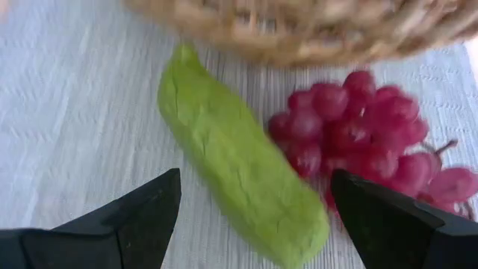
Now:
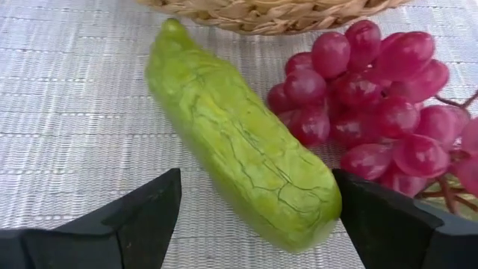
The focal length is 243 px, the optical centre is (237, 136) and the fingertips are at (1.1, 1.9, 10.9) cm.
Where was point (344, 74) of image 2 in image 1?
[339, 119]
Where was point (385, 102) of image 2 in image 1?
[371, 150]
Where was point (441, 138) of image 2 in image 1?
[413, 186]
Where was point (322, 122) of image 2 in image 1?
[315, 158]
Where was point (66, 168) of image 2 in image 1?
[75, 173]
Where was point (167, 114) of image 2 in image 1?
[173, 131]
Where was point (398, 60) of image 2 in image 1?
[387, 115]
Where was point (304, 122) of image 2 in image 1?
[299, 156]
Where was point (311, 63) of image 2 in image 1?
[311, 102]
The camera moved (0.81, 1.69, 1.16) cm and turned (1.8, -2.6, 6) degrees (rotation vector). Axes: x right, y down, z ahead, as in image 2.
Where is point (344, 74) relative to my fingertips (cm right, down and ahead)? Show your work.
In image 1: (339, 119)
Lens distortion: small
Corrected for the turn = (339, 119) rotated by (-1.8, 2.6, -6) degrees = (350, 115)
Shift in y = 115 - 74 = 41 px
Pixels from centre = 115 - 136 = -21 px
Depth = (focal length * move down - pixels from centre * move ahead) / shift = (243 * 1.69 - (-21) * 1.16) / 41 = (410.67 - (-24.36)) / 41 = 435.03 / 41 = 10.6 cm
Right of the camera = (x - centre x) * depth / focal length = (344 - 237) * 10.6 / 243 = 4.7 cm
Down from the camera = (y - centre y) * depth / focal length = (74 - 136) * 10.6 / 243 = -2.7 cm
Offset = (right, down, depth) - fingertips = (4.7, -2.7, 10.6) - (1.1, 1.9, 10.9) = (3.6, -4.6, -0.3) cm
Between the fingers? no
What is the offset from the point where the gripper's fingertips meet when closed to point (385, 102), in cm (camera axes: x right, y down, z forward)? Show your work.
In image 1: (371, 150)
Lens distortion: small
Corrected for the turn = (371, 150) rotated by (-1.8, 2.6, -6) degrees = (387, 143)
Shift in y = 143 - 102 = 41 px
Pixels from centre = 143 - 136 = 7 px
Depth = (focal length * move down - pixels from centre * move ahead) / shift = (243 * 1.69 - 7 * 1.16) / 41 = (410.67 - 8.12) / 41 = 402.55 / 41 = 9.8 cm
Right of the camera = (x - centre x) * depth / focal length = (385 - 237) * 9.8 / 243 = 6.0 cm
Down from the camera = (y - centre y) * depth / focal length = (102 - 136) * 9.8 / 243 = -1.4 cm
Offset = (right, down, depth) - fingertips = (6.0, -1.4, 9.8) - (1.1, 1.9, 10.9) = (4.9, -3.3, -1.1) cm
Between the fingers? no
